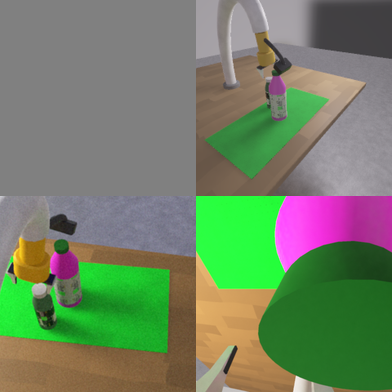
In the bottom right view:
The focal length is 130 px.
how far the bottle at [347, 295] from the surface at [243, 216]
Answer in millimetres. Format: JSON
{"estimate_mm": 228}
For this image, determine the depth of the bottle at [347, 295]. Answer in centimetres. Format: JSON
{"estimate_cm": 1.4}
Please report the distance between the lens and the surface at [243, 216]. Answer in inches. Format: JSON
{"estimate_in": 7.6}
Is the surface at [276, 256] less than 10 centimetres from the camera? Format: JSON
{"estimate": false}
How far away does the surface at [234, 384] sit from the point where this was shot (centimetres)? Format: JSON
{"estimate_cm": 78.6}
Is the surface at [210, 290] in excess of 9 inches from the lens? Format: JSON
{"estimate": true}
